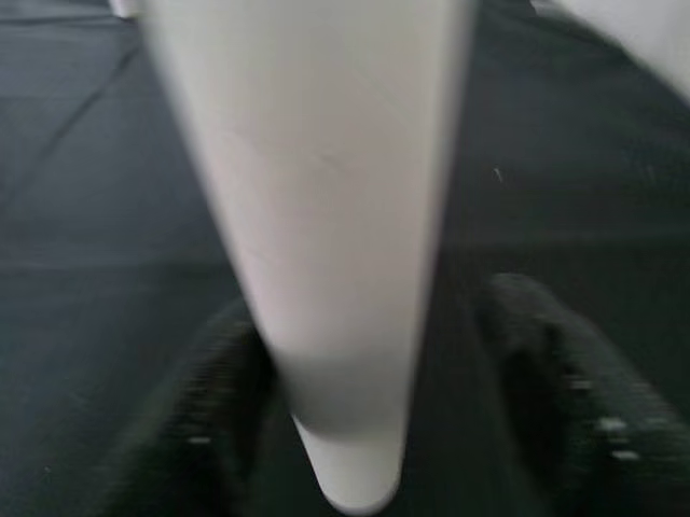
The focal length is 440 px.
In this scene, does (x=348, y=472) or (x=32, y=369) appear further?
(x=32, y=369)

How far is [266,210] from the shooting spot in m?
0.058

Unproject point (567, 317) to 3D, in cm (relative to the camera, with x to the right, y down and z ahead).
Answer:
(3.8, 1.1, 7.5)

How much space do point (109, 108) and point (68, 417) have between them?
284 millimetres

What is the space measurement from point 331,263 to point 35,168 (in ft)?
1.106

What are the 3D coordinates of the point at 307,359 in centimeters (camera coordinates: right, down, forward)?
(-0.7, 1.8, 7.4)

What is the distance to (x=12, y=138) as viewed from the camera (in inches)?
13.35

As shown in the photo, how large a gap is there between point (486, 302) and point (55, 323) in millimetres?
206

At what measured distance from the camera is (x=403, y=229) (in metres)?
0.063

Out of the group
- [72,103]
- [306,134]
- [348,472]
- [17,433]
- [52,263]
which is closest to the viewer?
[306,134]

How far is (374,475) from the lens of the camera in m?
0.106

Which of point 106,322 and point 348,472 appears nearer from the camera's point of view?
point 348,472

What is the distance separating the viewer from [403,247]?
0.064m

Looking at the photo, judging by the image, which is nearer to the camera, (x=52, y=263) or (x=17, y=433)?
(x=17, y=433)

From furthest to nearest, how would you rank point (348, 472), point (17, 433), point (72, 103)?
1. point (72, 103)
2. point (17, 433)
3. point (348, 472)

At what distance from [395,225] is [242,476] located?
45 mm

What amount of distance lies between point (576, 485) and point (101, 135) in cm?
37.4

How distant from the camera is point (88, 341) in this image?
199 millimetres

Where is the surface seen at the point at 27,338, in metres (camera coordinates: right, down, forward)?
(-0.148, 0.039, 0.201)

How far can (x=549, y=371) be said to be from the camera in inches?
2.67

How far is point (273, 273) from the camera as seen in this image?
0.063 meters

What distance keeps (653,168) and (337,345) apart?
272 mm

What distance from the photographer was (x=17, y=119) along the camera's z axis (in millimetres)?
361
